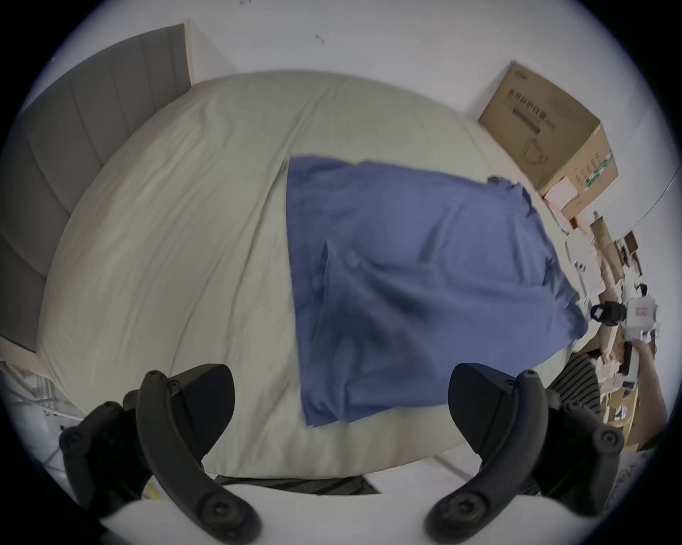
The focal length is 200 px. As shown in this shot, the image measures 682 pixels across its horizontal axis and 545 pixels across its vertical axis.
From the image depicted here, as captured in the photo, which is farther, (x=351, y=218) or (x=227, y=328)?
(x=351, y=218)

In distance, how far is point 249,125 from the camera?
0.984 feet

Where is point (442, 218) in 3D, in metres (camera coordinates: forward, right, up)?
(0.270, 0.150, 0.082)

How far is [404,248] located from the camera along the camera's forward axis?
0.23 metres

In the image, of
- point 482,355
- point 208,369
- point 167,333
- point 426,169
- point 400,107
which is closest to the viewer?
point 208,369

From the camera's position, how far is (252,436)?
127 mm

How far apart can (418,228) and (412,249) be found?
0.04m

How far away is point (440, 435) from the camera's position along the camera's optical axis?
0.15 meters

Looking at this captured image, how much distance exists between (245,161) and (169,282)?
0.663 feet

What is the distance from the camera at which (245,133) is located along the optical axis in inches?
11.25

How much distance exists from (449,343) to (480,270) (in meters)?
0.13

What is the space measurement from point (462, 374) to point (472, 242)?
25.9 cm

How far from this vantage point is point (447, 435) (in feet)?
0.51

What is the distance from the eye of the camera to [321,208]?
235mm

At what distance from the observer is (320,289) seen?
19.5 centimetres

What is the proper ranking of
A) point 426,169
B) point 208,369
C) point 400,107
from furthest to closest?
point 400,107 → point 426,169 → point 208,369

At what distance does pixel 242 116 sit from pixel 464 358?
0.58m

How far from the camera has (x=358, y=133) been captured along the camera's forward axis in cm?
33.4

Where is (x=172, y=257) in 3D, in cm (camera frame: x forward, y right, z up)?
(17.7, -19.3, 1.8)

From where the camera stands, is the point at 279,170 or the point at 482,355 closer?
the point at 482,355

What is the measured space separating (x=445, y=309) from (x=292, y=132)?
1.224 ft

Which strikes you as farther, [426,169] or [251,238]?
[426,169]

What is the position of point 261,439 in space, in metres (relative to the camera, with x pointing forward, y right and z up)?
(0.128, -0.070, -0.144)
